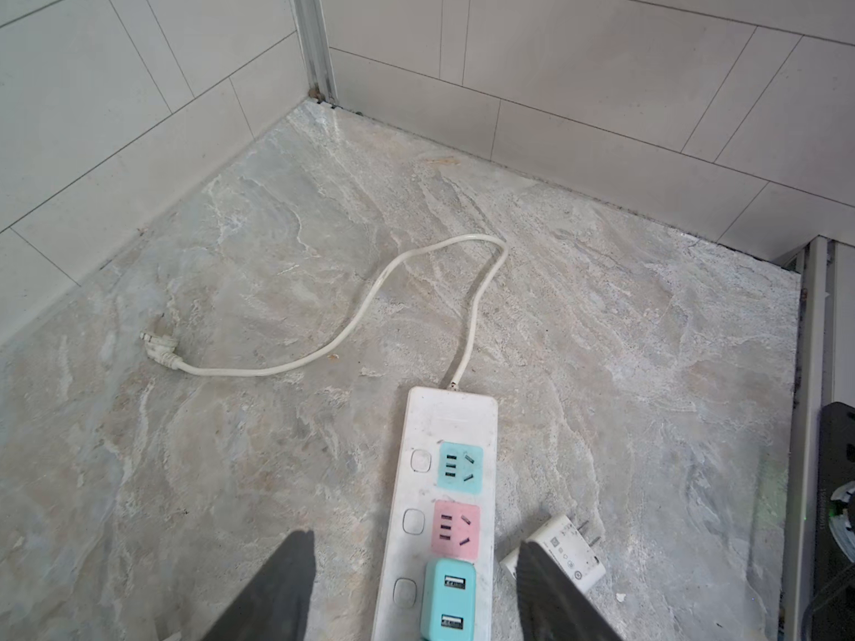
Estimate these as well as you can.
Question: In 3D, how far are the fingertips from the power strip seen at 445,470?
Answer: About 20.3 centimetres from the power strip seen at 445,470.

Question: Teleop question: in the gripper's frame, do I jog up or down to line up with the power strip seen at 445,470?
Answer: For pointing at the power strip seen at 445,470, the required vertical shift in the end effector's frame is down.

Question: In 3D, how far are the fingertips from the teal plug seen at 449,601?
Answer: About 15.5 centimetres from the teal plug seen at 449,601.

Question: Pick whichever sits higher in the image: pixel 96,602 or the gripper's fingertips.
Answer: The gripper's fingertips are higher in the image.

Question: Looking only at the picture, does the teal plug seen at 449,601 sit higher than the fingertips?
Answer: No.

